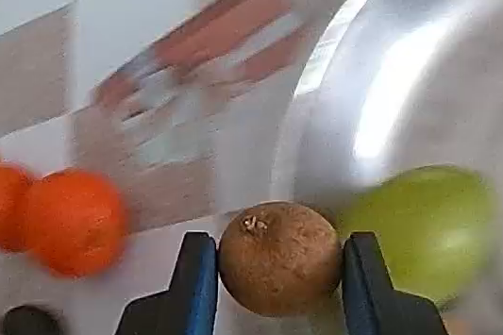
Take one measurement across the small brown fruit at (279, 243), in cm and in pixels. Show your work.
Real span ≈ 2.4 cm
Opposite edges: (279, 202), (279, 315)
Span in the image = 315 - 202 = 113 px
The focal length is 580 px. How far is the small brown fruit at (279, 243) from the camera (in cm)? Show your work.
Distance from the camera = focal length × real span / span in the image = 580 × 2.4 / 113 = 12.3 cm
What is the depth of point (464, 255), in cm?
14.6
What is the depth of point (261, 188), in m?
0.20
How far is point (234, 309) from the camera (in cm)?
18.7
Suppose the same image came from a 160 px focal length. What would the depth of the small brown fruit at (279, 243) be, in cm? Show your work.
Distance from the camera = focal length × real span / span in the image = 160 × 2.4 / 113 = 3.4 cm
